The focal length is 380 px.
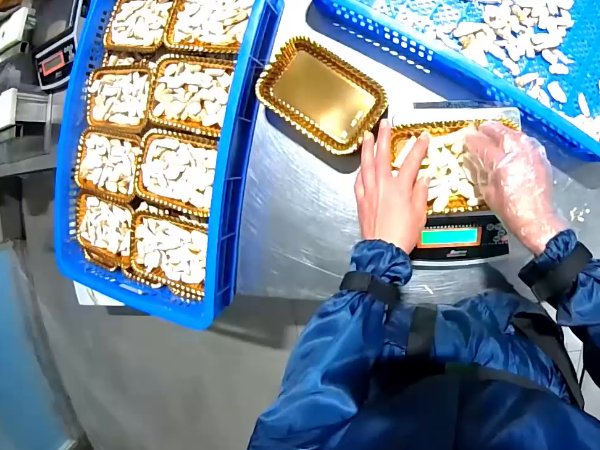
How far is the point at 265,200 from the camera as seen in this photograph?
0.652 metres

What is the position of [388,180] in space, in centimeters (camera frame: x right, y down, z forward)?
(10.4, -5.3, 44.1)

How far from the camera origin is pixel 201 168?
0.629 m

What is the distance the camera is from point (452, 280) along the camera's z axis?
1.976ft

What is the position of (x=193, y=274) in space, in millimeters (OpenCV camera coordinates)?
(-195, 86, 659)

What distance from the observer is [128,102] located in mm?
647

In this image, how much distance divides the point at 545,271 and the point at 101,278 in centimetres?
78.1

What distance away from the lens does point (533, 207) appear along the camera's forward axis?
0.353m

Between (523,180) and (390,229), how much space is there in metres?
0.161

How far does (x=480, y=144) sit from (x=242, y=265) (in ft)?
1.531

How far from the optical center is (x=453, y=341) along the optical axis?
410 mm

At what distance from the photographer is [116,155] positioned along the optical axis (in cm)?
67.1

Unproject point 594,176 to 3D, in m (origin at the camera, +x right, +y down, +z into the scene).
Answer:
(0.495, -0.084, 0.501)

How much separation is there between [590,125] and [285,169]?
0.518m

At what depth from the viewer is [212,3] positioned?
580 millimetres

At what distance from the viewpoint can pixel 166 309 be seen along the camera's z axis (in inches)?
26.56
